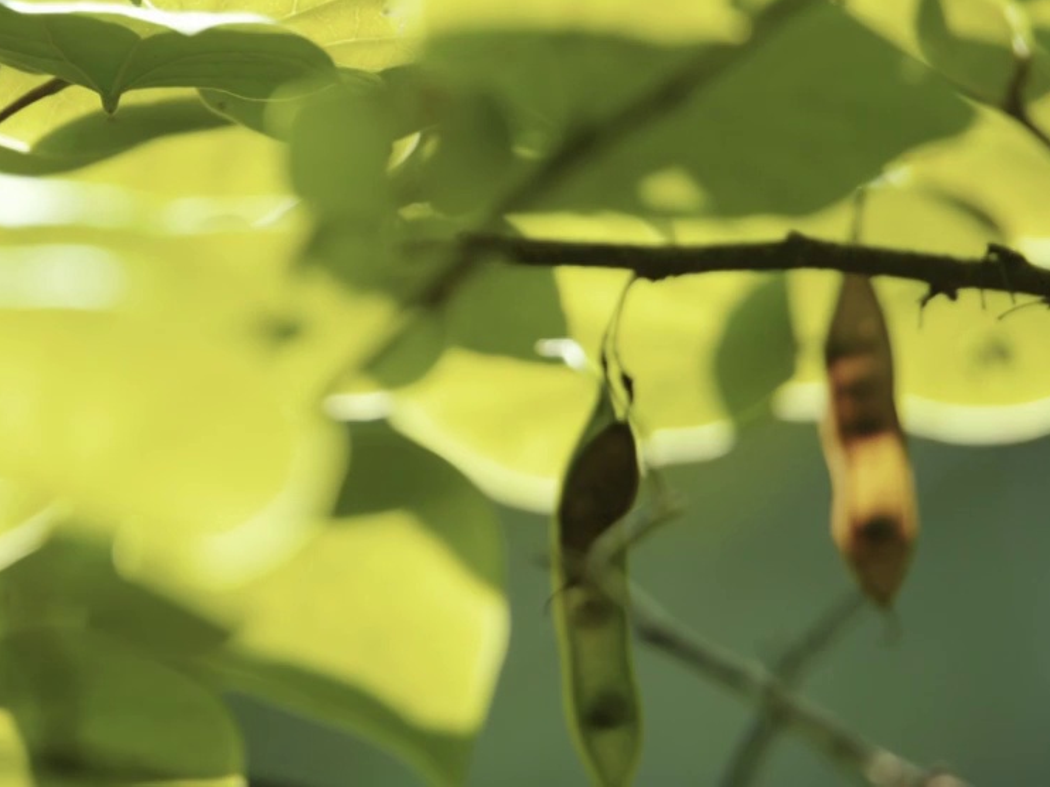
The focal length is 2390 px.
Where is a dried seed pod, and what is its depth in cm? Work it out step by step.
Pixel: (595, 607)
Endpoints: (602, 405), (602, 786)
Span in pixels = 786 − 405 = 381 px
Real span ≈ 6.5 cm
Distance = focal length × real span / span in pixels = 2390 × 6.5 / 381 = 40.8 cm
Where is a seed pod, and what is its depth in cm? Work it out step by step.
Pixel: (868, 445)
Endpoints: (849, 275), (882, 605)
Span in pixels = √((882 − 849)² + (605 − 275)²) = 332 px
Real span ≈ 6.5 cm
Distance = focal length × real span / span in pixels = 2390 × 6.5 / 332 = 46.8 cm
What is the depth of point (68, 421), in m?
0.27
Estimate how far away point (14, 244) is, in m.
0.27
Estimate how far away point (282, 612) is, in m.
0.32
